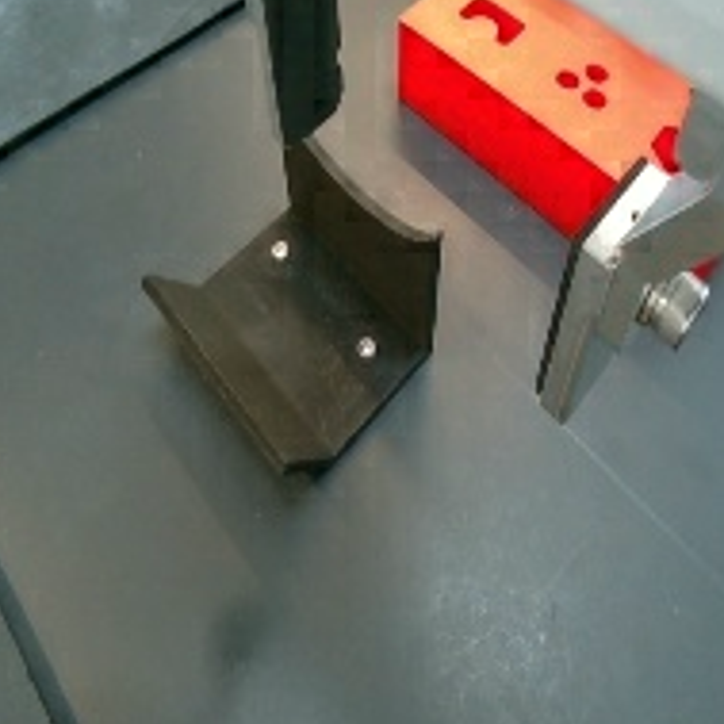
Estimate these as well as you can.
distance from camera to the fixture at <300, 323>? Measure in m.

0.346

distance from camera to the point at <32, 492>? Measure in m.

0.315

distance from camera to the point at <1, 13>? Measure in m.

0.414

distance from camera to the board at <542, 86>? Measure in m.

0.364

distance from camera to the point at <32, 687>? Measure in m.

0.264

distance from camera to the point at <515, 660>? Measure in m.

0.272

